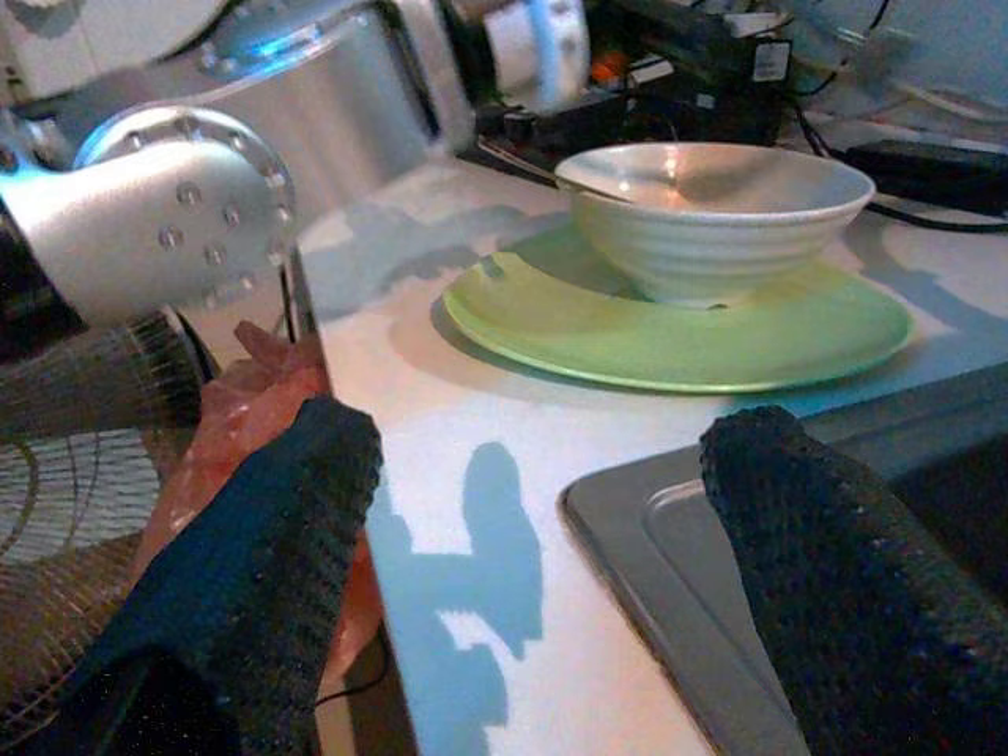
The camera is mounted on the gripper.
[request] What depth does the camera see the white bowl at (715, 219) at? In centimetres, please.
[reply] 27.1 cm.
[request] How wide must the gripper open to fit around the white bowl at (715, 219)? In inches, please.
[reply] 4.9 in.
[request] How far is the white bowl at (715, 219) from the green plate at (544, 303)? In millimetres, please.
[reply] 108 mm.
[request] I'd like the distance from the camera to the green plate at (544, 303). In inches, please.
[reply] 13.8 in.
